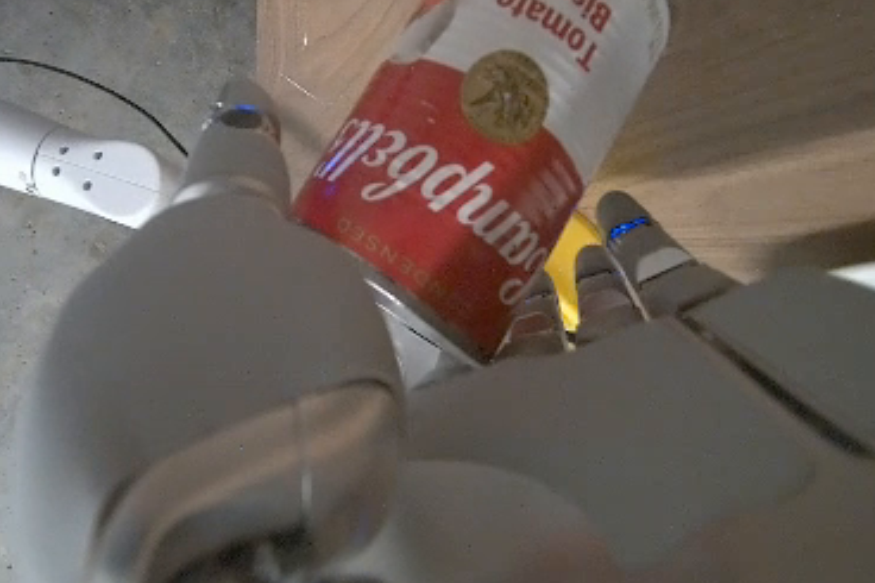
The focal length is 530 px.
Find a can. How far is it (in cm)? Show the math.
Pixel: (471, 141)
Edge pixels: (393, 55), (596, 170)
Span in pixels = sqrt((596 - 393)**2 + (170 - 55)**2) = 233 px
Physical span ~ 5.4 cm
Depth = focal length * physical span / span in pixels = 530 * 5.4 / 233 = 12.3 cm
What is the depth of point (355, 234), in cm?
11.4
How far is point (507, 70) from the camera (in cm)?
11.6
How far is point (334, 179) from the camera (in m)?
0.123
